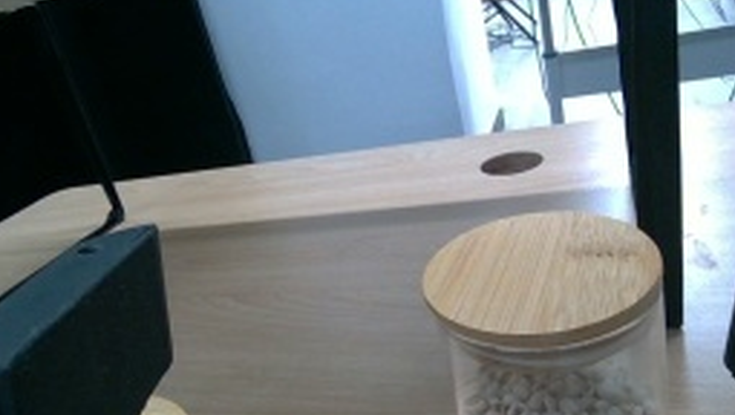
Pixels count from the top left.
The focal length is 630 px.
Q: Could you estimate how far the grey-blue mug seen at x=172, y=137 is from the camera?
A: no grey-blue mug in this image
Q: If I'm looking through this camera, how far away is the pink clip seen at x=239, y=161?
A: not in this picture
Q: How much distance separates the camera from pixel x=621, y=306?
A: 152 millimeters
